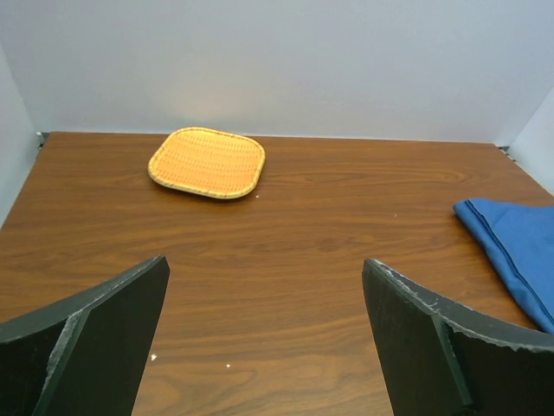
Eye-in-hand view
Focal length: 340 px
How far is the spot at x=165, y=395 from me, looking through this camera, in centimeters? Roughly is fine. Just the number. 36
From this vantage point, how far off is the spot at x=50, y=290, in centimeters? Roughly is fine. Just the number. 43
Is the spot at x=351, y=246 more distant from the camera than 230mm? yes
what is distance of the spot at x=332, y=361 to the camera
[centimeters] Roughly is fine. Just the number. 42
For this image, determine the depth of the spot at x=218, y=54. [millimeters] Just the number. 636
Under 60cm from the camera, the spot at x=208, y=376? yes
